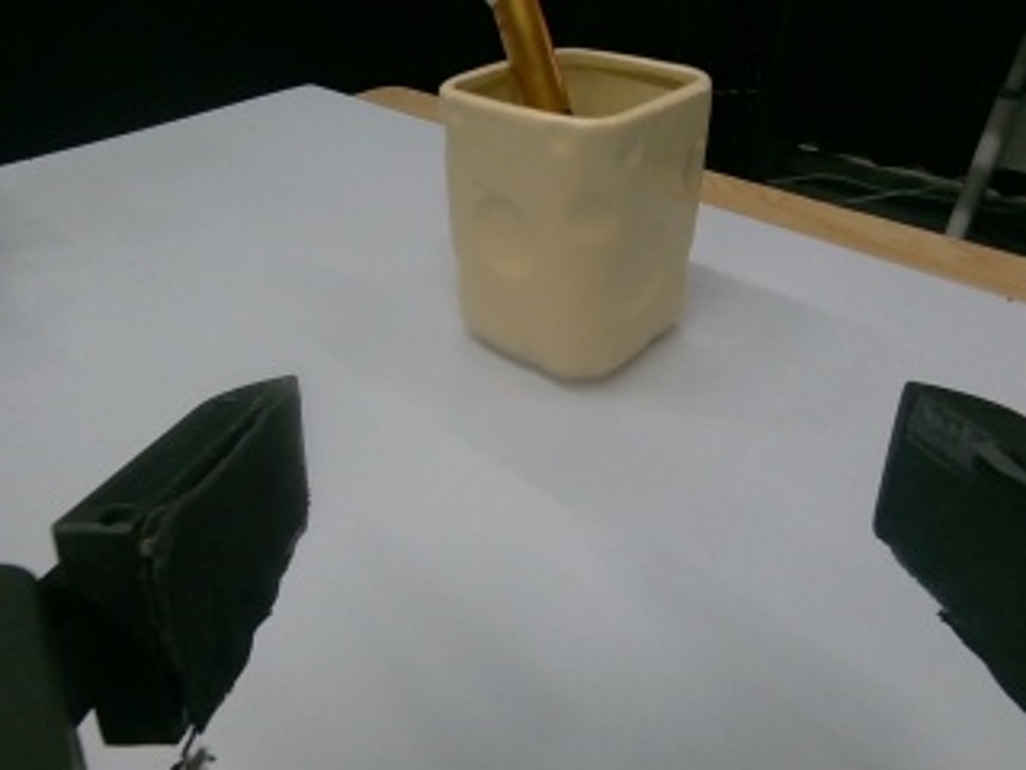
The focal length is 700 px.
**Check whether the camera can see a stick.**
Yes

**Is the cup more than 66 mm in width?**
Yes

